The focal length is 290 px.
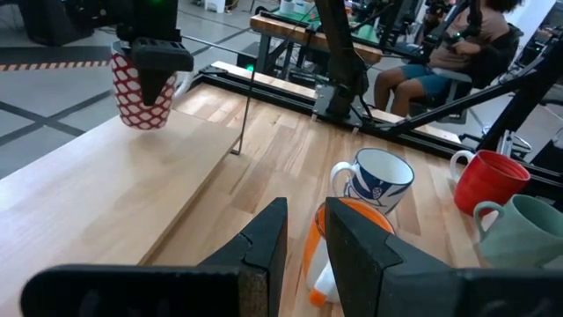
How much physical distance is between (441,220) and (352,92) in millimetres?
335

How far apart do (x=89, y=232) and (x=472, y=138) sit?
362.8cm

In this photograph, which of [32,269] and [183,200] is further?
[183,200]

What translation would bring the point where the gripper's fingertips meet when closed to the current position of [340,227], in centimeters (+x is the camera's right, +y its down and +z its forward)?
(0.6, 0.0, -2.7)

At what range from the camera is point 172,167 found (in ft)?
1.294

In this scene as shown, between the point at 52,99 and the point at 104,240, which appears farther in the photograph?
the point at 52,99

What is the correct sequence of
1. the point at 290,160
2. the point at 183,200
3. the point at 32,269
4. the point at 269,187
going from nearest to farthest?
1. the point at 32,269
2. the point at 183,200
3. the point at 269,187
4. the point at 290,160

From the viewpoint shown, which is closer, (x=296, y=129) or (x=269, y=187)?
(x=269, y=187)

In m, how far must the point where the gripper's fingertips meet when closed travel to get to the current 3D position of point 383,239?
0.041

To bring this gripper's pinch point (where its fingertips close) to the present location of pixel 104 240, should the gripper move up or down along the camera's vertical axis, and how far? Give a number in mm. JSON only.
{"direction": "down", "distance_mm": 61}

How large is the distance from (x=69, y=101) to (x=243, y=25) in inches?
135.71

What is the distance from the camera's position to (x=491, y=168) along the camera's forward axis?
48.0 centimetres

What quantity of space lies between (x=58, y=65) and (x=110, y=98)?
0.696 metres

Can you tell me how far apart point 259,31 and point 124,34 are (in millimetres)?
1446

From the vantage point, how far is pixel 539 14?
3.086 meters

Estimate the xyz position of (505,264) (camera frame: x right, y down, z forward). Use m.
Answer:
(0.334, 0.155, 0.425)

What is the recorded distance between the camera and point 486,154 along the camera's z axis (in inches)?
20.81

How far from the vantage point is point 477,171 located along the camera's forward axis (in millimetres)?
502

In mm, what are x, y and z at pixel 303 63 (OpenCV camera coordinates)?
(221, -1052, 3078)

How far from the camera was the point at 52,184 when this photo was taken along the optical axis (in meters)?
0.327

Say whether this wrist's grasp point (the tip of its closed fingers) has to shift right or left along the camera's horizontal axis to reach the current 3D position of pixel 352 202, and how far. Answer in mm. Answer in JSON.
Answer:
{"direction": "right", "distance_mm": 70}

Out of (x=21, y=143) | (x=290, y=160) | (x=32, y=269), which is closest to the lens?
(x=32, y=269)

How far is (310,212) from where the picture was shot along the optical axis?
446mm

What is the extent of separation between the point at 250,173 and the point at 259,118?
0.670 feet

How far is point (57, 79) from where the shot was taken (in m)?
2.163

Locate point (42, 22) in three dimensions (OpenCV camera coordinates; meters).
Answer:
(-2.118, -1.221, 2.486)

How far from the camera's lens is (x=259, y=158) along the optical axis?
53.3 cm
